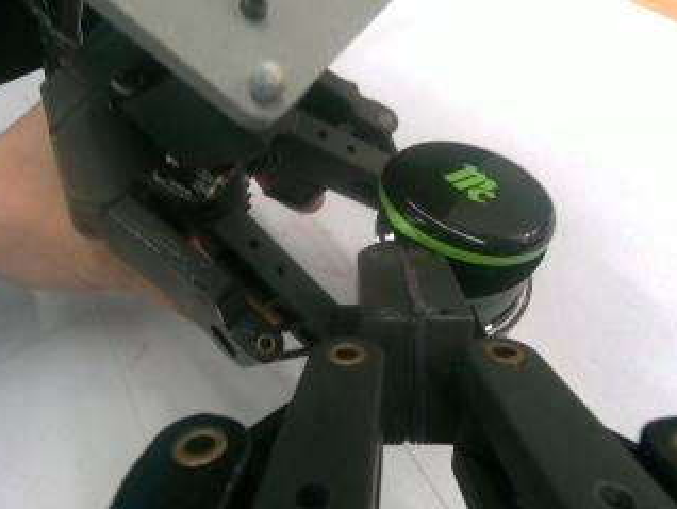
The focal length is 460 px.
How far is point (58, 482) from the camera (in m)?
0.193
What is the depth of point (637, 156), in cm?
24.2
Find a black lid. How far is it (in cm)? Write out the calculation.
Location: (463, 203)
Edges: (386, 171), (550, 236)
Span in pixels = √((550 - 386)² + (236 - 171)²) = 176 px
Physical span ≈ 4.2 cm
Depth = focal length × physical span / span in pixels = 460 × 4.2 / 176 = 11.0 cm
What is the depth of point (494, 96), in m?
0.282
